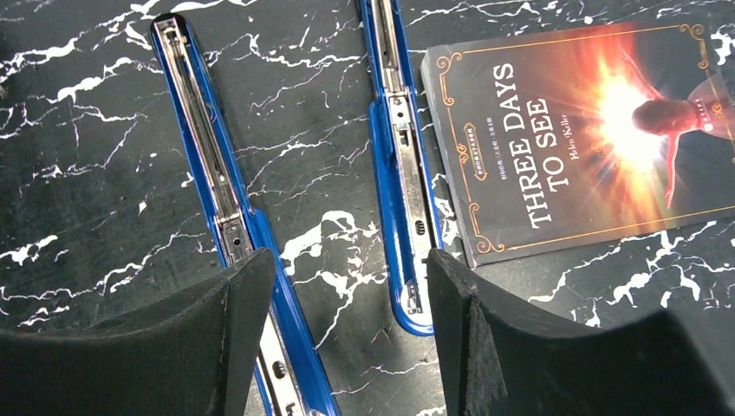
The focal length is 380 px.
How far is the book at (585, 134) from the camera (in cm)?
25.7
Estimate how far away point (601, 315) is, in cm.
23.4
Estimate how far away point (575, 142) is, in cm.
24.9
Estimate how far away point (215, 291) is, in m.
0.096
